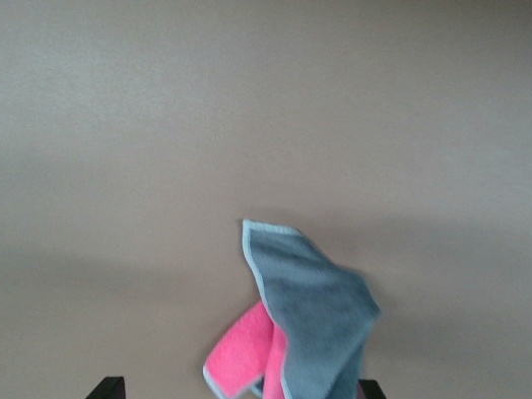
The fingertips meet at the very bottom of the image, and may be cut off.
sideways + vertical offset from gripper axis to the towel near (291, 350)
right 29 millimetres, down 43 millimetres
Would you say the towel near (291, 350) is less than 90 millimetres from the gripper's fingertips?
no
